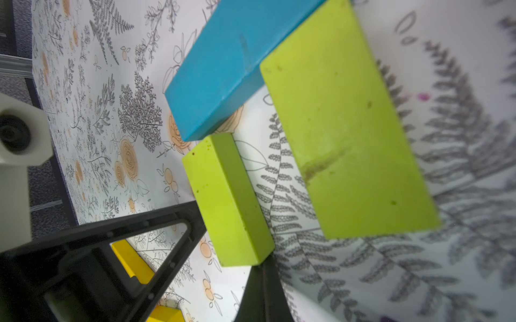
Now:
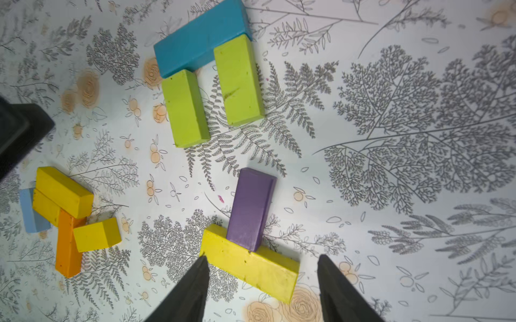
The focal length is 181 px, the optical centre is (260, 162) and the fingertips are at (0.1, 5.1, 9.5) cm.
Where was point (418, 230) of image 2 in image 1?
out of view
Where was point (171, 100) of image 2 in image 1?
[200, 190]
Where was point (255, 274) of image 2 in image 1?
out of view
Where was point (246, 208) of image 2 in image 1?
out of view
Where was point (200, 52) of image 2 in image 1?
[235, 82]
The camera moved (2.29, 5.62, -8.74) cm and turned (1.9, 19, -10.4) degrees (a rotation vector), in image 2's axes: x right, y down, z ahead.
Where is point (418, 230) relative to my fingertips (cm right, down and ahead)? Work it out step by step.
Same point in image 1: out of view, so can't triangulate
Depth: about 12.5 cm
Right of the camera: about 11.0 cm
Down from the camera: about 4.4 cm
Offset = (right, down, depth) - fingertips = (11.0, 4.4, 12.5) - (0.1, 5.1, 9.5) = (10.9, -0.7, 3.0) cm
Between the fingers? no
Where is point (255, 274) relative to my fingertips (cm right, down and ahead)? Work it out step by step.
Same point in image 1: out of view, so can't triangulate
Depth: about 15.4 cm
Right of the camera: about -0.4 cm
Down from the camera: about 8.9 cm
Offset = (right, down, depth) - fingertips = (-0.4, 8.9, 15.4) - (0.1, 5.1, 9.5) = (-0.5, 3.8, 5.9) cm
Between the fingers? no
